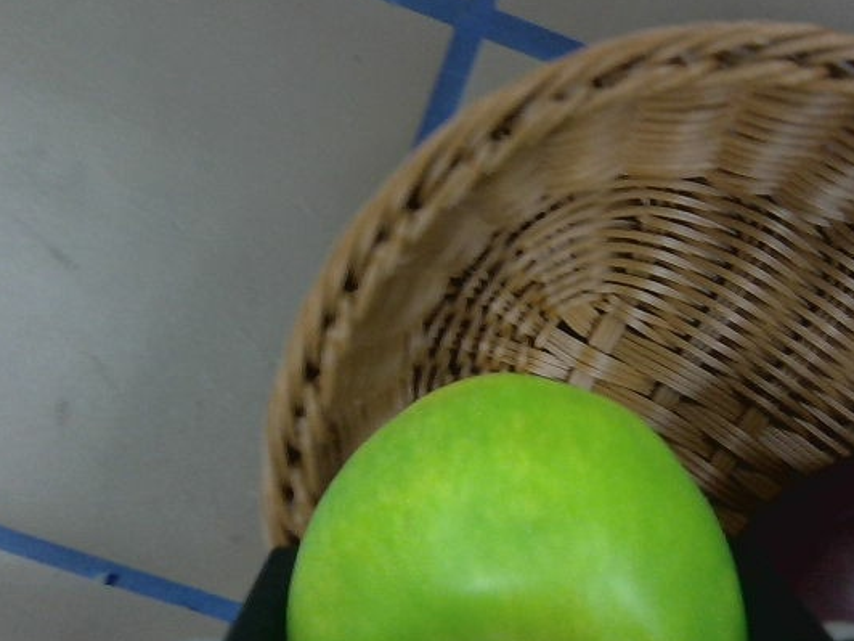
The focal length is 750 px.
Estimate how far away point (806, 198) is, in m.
0.239
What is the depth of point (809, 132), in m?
0.211
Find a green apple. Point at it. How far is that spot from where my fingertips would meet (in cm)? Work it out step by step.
Where the fingertips would meet: pixel (506, 567), depth ≈ 16.0 cm
Green apple: pixel (516, 542), depth ≈ 13.0 cm
Forward = object depth - fingertip depth = 13.0 - 16.0 = -3.0 cm
Right of the fingertips ≈ 0.0 cm
Down from the fingertips ≈ -1.5 cm
Distance = sqrt(forward^2 + right^2 + down^2) = sqrt((-3.0)^2 + 0.0^2 + (-1.5)^2) = 3.4 cm
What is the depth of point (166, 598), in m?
0.289
